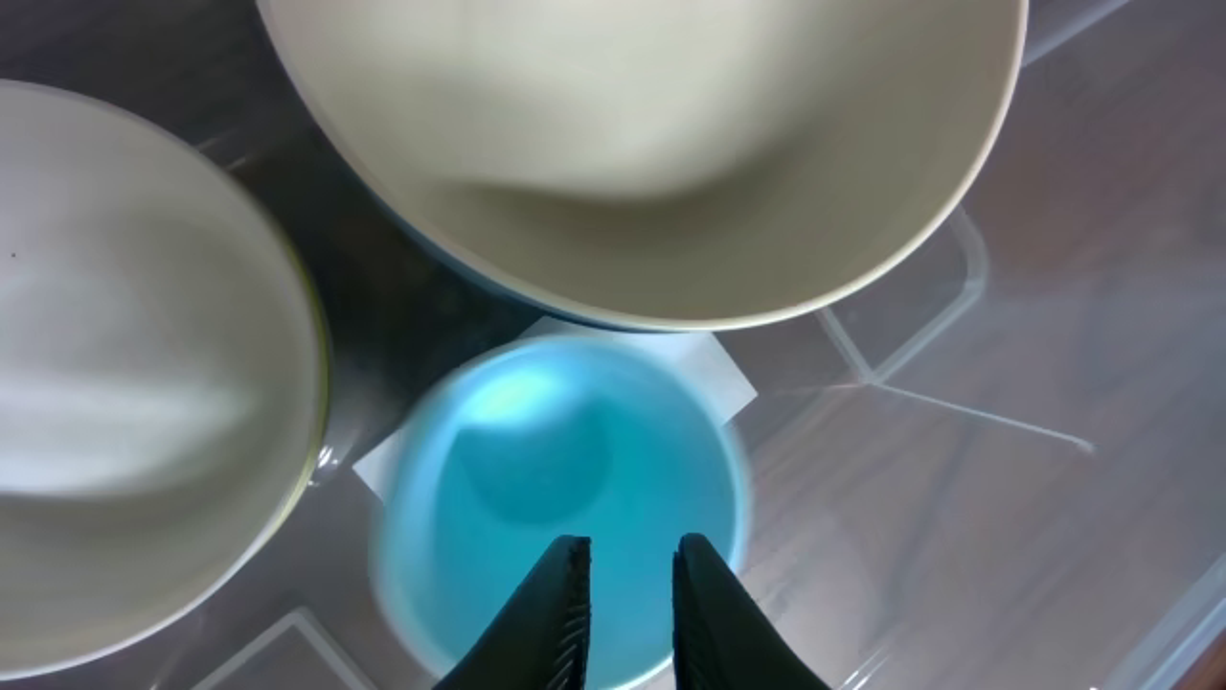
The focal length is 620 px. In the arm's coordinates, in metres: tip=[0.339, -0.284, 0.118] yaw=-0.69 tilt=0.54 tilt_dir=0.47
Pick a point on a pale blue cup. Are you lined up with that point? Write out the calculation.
Pale blue cup: pixel (564, 441)
Going straight down, the gripper lands at: (533, 460)
Gap right in the picture ≈ 0.010 m
Gap up in the picture ≈ 0.005 m
Picture right, in the arm's axes = (cos(yaw), sin(yaw)) = (cos(-0.69), sin(-0.69)) = (0.771, -0.637)
Picture up, in the arm's axes = (-sin(yaw), cos(yaw)) = (0.637, 0.771)
Move = gap right × picture right + gap up × picture up = 0.010 × (0.771, -0.637) + 0.005 × (0.637, 0.771) = (0.011, -0.003) m
Target = tip + move = (0.339, -0.284) + (0.011, -0.003) = (0.350, -0.287) m
Length of the move = √(0.011² + (-0.003)²) = 0.011 m
Lined up (within 0.02 m)? 0.011 < 0.02, so yes
